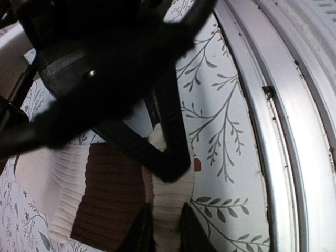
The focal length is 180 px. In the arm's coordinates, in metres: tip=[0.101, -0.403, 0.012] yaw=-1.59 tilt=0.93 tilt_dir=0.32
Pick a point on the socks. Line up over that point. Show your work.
Socks: pixel (168, 210)
Going straight down, the gripper lands at: (167, 214)
Error right in the picture ≈ 0.006 m
Error up in the picture ≈ 0.003 m
Picture right, in the arm's axes = (cos(yaw), sin(yaw)) = (cos(-1.59), sin(-1.59)) = (-0.019, -1.000)
Picture up, in the arm's axes = (-sin(yaw), cos(yaw)) = (1.000, -0.019)
Move = error right × picture right + error up × picture up = 0.006 × (-0.019, -1.000) + 0.003 × (1.000, -0.019) = (0.003, -0.006) m
New position = tip + move = (0.101, -0.403) + (0.003, -0.006) = (0.104, -0.409) m
Length of the move = √(0.003² + (-0.006)²) = 0.007 m
Already lined up (within 0.02 m)? 0.007 < 0.02, so yes
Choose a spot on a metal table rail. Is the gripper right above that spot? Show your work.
Metal table rail: pixel (283, 131)
Going straight down, the gripper lands at: (167, 214)
Error right in the picture ≈ 0.071 m
Error up in the picture ≈ 0.041 m
Picture right, in the arm's axes = (cos(yaw), sin(yaw)) = (cos(-1.59), sin(-1.59)) = (-0.019, -1.000)
Picture up, in the arm's axes = (-sin(yaw), cos(yaw)) = (1.000, -0.019)
Move = error right × picture right + error up × picture up = 0.071 × (-0.019, -1.000) + 0.041 × (1.000, -0.019) = (0.040, -0.072) m
New position = tip + move = (0.101, -0.403) + (0.040, -0.072) = (0.141, -0.475) m
Length of the move = √(0.040² + (-0.072)²) = 0.082 m
Lined up (within 0.02 m)? 0.082 ≥ 0.02, so no
